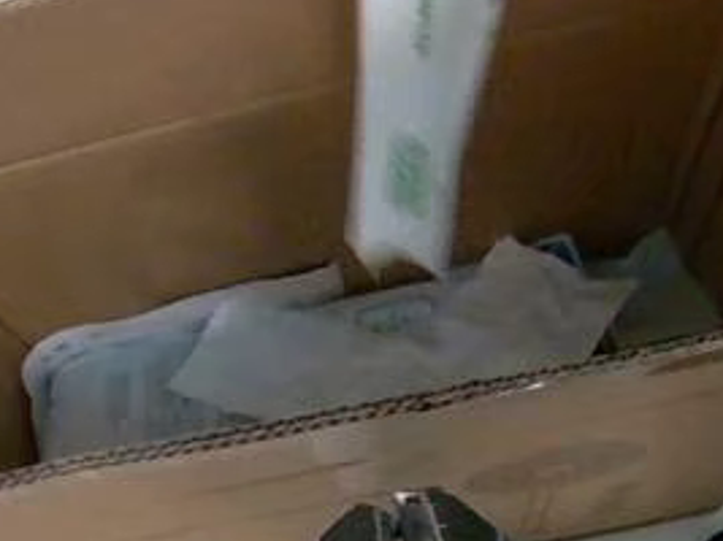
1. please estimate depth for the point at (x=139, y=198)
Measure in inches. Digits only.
22.9
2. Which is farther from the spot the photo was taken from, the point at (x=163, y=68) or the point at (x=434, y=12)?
point at (x=163, y=68)
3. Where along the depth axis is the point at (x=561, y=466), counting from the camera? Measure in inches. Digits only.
19.1
